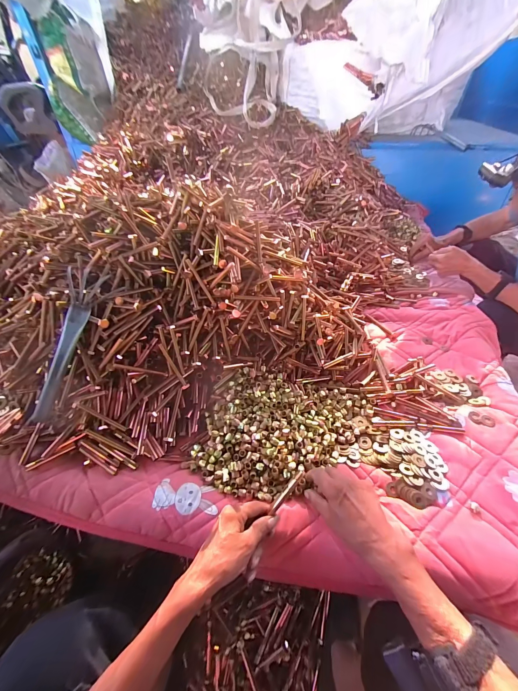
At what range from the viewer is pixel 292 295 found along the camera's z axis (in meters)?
0.62

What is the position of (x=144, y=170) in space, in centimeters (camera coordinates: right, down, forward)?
(-49.6, -75.2, 120.1)

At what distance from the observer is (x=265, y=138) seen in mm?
1396

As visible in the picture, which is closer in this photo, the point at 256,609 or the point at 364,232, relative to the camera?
the point at 256,609

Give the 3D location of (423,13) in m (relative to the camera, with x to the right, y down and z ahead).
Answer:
(0.648, -1.307, 1.097)

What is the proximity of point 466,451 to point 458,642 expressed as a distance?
0.30 meters

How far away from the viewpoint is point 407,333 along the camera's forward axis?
2.462 ft

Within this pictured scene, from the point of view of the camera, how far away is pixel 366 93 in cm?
128.9

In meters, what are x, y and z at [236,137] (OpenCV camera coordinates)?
(-0.112, -1.026, 1.376)

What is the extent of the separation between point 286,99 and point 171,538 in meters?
2.12

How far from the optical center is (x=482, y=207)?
4.795 feet

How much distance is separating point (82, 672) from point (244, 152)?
1634mm

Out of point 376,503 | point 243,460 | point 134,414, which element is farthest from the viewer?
point 134,414

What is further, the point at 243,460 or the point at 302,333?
the point at 302,333

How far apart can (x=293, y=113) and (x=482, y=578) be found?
1926 millimetres

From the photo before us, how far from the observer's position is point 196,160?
128.1 cm

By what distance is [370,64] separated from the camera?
1240mm

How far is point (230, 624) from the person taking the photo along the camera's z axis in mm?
610

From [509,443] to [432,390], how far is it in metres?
0.15

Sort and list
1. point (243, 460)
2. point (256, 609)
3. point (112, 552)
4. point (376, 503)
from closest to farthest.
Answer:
point (376, 503) → point (243, 460) → point (256, 609) → point (112, 552)

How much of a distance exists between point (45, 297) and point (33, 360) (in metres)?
0.13

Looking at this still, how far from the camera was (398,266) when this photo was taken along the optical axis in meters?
0.97

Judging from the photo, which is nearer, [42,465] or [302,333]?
[42,465]
